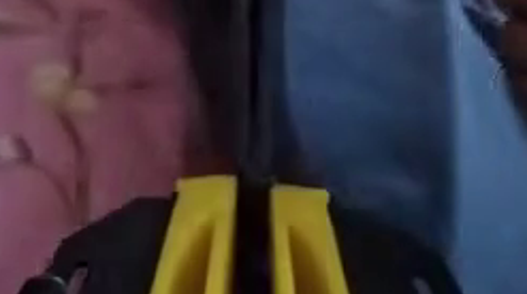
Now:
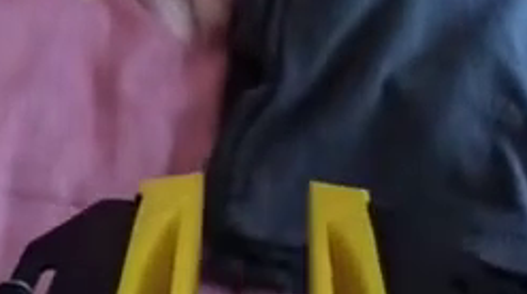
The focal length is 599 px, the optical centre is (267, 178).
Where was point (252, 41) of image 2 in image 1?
out of view
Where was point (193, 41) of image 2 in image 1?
out of view
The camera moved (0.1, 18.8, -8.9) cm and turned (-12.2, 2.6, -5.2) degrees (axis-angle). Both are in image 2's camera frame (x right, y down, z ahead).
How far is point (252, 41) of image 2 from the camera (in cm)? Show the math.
Same point in image 1: out of view, so can't triangulate
Depth by eye ≈ 30.7 cm
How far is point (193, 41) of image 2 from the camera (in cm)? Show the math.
Same point in image 1: out of view, so can't triangulate
Depth by eye ≈ 30.6 cm
